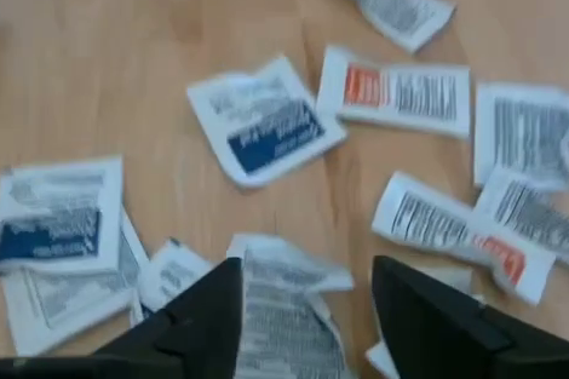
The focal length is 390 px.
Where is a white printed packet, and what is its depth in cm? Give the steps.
Pixel: (425, 220)
Edge pixels: (382, 199), (547, 274)
Size in the image = sqrt((547 - 382)^2 + (274 - 199)^2) = 181 px
Real size ≈ 6.1 cm
Distance = focal length * real size / size in the image = 390 * 6.1 / 181 = 13.1 cm
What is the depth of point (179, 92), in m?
0.173
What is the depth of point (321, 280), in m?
0.138
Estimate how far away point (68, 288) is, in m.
0.137
